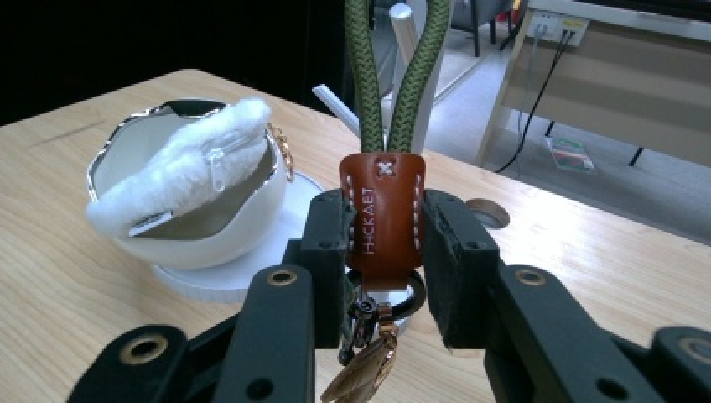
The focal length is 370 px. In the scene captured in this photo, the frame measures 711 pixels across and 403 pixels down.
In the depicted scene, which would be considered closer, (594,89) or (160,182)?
(160,182)

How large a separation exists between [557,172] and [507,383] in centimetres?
186.1

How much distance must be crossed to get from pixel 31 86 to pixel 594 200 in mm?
1928

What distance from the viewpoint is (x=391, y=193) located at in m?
0.097

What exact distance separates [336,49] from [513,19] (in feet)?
8.538

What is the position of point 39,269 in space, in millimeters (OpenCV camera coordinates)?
(-251, 55, 288)

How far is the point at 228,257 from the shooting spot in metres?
0.263

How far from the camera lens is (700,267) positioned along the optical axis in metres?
0.350

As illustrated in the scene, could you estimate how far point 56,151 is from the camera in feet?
1.355

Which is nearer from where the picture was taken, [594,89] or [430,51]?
[430,51]

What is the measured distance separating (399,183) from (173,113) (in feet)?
0.812

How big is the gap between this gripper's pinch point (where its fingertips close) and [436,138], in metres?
1.795

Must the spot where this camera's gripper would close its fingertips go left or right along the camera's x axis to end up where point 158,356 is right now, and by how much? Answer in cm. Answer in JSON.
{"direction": "left", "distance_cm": 3.9}

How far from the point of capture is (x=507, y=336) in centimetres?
7.0

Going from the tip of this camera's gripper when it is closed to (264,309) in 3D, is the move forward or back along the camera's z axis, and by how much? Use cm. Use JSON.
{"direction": "back", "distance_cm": 5.1}

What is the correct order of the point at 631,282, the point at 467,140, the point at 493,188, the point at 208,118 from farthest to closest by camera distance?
the point at 467,140
the point at 493,188
the point at 631,282
the point at 208,118

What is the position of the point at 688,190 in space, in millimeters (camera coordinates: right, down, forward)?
(1528, -48, 1657)

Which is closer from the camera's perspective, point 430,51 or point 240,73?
point 430,51

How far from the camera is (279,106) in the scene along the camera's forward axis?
0.543m

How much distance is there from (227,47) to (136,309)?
124.9 cm

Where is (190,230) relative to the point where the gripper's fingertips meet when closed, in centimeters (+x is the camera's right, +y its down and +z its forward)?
(-11.2, 1.2, 11.7)

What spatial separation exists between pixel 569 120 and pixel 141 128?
142.2 cm

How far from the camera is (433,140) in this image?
71.60 inches

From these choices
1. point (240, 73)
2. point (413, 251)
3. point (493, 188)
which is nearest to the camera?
point (413, 251)

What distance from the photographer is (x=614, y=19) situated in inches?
42.54

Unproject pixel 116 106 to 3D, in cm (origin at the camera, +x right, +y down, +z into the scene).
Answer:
(-33.3, -13.2, 50.6)

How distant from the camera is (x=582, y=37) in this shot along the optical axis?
45.49 inches
